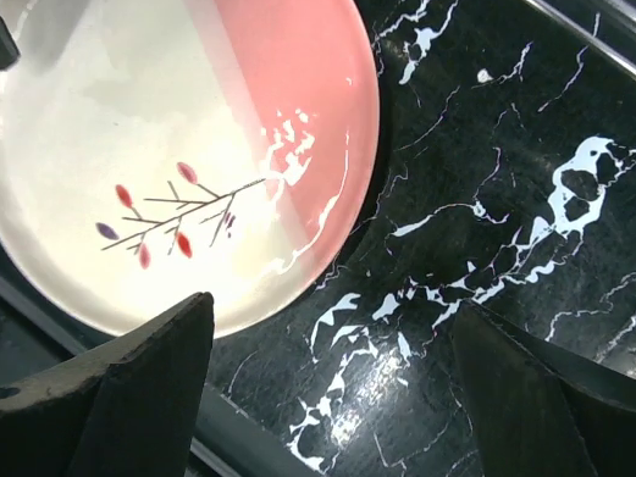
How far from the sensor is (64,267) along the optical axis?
0.826 ft

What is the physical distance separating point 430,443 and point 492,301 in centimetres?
7.3

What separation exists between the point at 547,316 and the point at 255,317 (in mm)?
129

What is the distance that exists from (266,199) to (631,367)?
0.577 ft

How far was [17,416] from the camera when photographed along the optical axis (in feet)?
0.21

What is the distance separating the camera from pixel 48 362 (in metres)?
0.26

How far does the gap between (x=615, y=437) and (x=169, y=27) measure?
0.23 metres

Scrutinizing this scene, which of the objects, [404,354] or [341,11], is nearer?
[341,11]

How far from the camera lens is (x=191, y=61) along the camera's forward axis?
0.738 ft

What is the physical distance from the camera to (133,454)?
0.307 ft

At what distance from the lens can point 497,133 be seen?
20.6 centimetres

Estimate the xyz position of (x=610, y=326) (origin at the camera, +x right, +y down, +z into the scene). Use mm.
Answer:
(126, 38, 199)

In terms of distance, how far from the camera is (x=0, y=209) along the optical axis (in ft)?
0.83

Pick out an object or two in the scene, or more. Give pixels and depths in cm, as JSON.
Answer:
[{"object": "plate", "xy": [170, 133], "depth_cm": 23.1}]

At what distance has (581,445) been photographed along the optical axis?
0.230ft

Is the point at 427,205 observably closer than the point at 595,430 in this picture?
No

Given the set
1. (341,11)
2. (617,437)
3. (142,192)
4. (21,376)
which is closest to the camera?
(617,437)

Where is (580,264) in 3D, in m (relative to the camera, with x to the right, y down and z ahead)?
(0.113, 0.011, 0.201)
